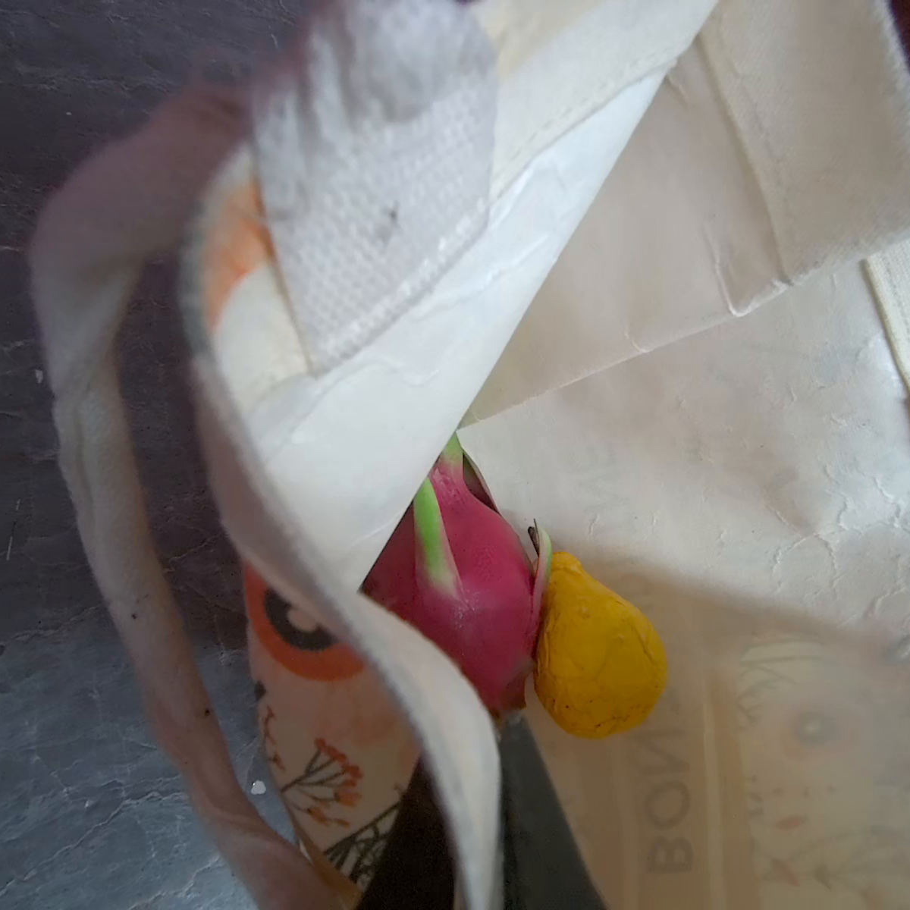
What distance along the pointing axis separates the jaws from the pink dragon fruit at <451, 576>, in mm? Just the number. 111
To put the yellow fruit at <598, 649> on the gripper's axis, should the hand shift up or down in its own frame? down
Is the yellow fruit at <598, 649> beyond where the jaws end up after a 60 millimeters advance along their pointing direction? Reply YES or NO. YES
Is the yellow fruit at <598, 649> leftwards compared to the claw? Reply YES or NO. NO
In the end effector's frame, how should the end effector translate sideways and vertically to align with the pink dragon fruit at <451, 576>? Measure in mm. 10 to the left, 54 down
